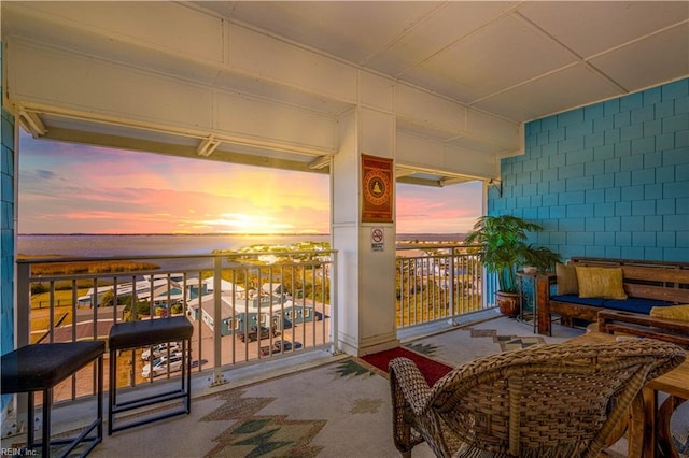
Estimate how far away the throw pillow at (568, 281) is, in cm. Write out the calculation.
Endpoints: (566, 263), (566, 294)
Physical span: about 38.9 cm
Apparent span = 294 - 263 = 31 px
Focal length: about 300 px
Distance = focal length * physical span / apparent span = 300 * 38.9 / 31 = 376.5 cm
